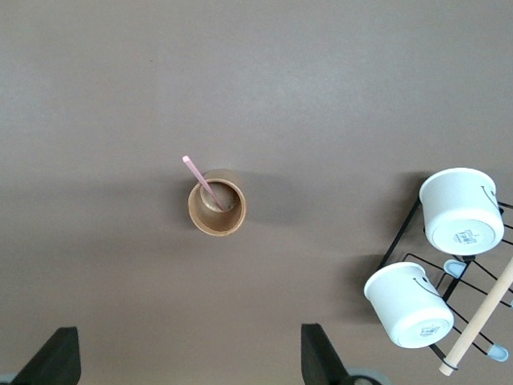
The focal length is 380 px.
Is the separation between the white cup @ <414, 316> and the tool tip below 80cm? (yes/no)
Yes
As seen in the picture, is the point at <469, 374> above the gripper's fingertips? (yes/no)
No
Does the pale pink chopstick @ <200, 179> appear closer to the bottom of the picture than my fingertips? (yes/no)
No
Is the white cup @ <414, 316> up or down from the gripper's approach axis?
Down
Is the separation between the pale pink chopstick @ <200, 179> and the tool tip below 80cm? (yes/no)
Yes
